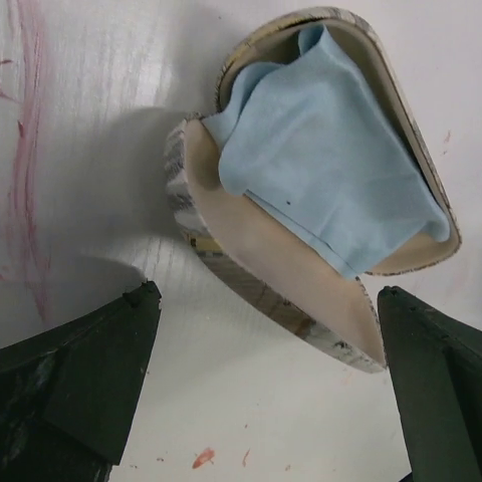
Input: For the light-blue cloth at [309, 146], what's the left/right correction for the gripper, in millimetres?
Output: right 16 mm
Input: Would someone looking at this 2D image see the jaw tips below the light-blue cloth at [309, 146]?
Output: yes
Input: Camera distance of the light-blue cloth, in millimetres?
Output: 157 mm
